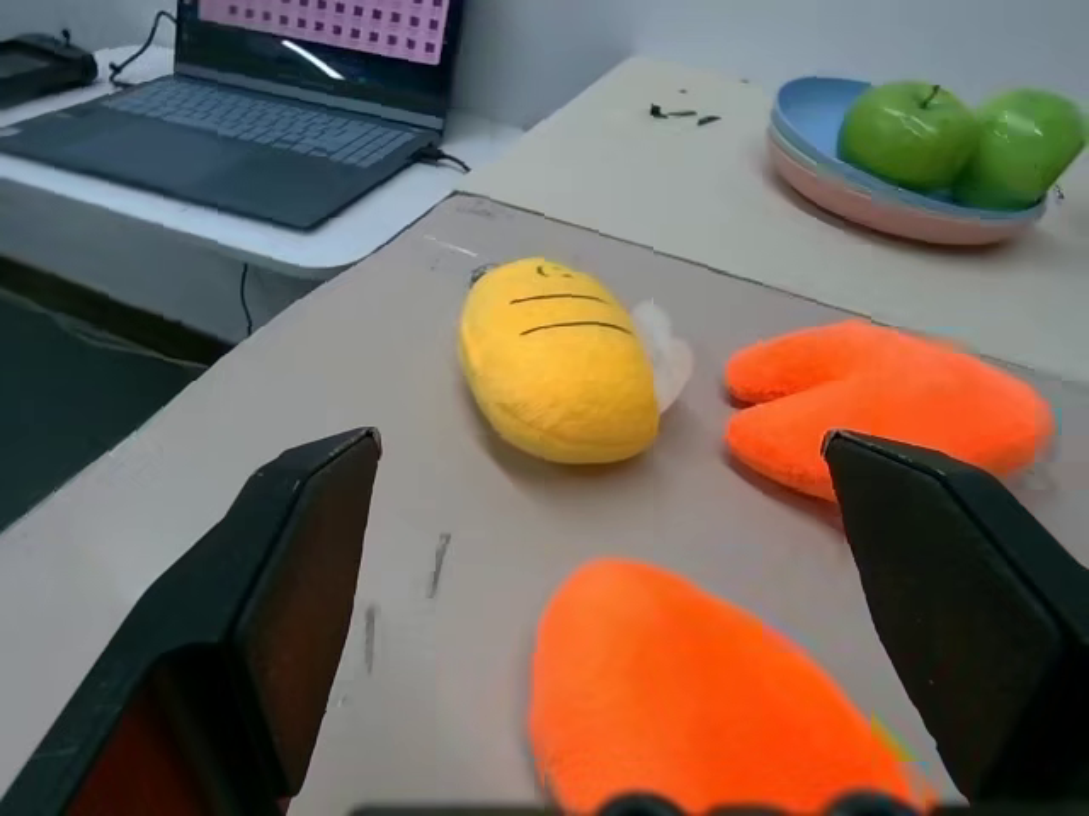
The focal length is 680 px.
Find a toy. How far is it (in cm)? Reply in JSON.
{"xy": [572, 374], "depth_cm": 22.9}
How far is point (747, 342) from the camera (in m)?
0.32
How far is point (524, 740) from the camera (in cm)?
16.9
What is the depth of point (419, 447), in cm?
24.1
